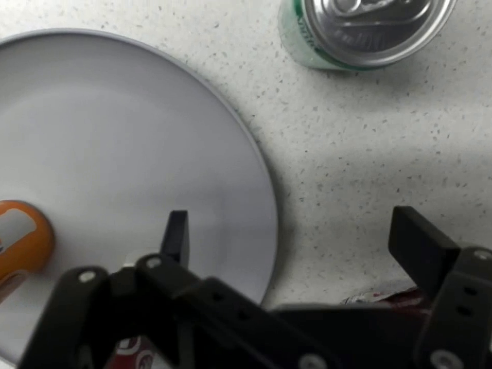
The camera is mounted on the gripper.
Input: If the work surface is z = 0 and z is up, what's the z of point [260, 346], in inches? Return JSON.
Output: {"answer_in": 7.5}
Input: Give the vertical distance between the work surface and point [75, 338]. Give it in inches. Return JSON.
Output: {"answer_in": 7.3}
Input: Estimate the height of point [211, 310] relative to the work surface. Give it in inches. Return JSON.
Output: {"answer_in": 7.0}
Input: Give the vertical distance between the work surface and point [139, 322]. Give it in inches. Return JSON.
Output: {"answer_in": 6.2}
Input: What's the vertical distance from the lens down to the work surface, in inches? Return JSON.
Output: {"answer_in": 9.9}
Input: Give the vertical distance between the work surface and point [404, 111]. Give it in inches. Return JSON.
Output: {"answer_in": 0.0}
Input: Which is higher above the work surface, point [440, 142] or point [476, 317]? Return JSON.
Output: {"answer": "point [476, 317]"}
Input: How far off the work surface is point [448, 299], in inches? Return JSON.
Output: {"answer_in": 6.9}
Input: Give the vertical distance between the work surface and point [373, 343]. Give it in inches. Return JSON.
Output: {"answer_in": 7.1}
